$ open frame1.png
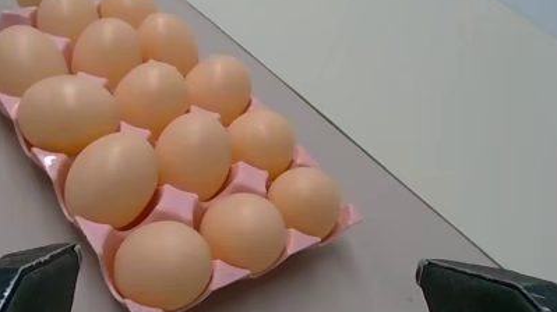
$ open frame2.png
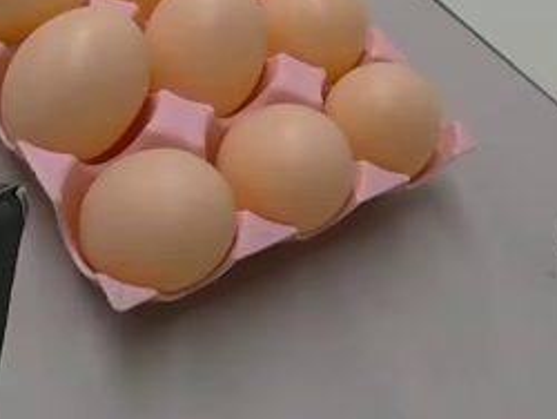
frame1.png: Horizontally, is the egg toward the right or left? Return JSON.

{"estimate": "left"}

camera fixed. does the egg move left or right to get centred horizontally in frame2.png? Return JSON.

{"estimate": "right"}

